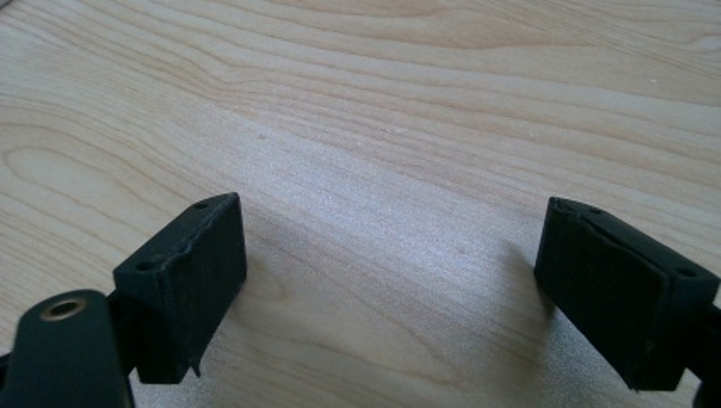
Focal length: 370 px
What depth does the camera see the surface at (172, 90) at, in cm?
Maybe 13.0 cm.
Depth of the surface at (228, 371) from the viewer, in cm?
The camera is 9.0 cm from the surface at (228, 371).
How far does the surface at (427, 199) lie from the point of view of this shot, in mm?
111 mm.
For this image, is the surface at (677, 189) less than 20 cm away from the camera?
Yes.
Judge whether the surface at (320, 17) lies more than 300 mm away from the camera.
No.
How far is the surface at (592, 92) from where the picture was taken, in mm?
About 131 mm from the camera.
